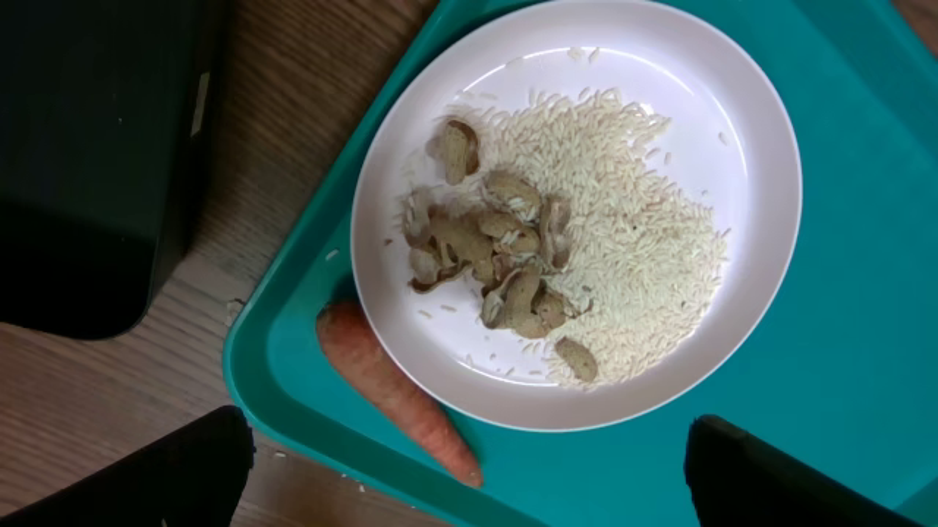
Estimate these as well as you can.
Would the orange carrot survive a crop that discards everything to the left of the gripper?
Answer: No
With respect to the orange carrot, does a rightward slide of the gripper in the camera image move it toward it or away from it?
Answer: Away from it
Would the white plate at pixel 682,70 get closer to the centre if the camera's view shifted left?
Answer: No
